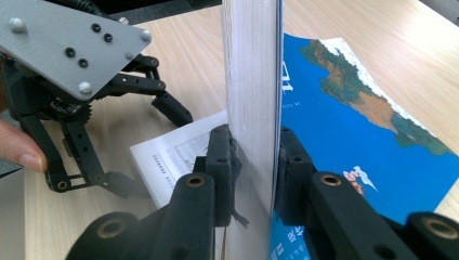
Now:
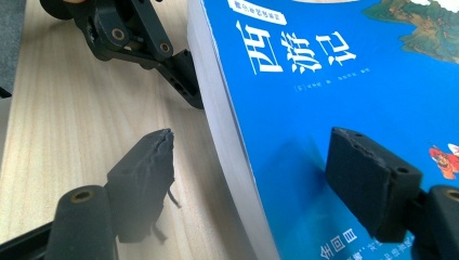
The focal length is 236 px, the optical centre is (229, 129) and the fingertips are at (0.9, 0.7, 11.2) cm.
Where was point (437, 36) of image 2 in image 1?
[341, 83]
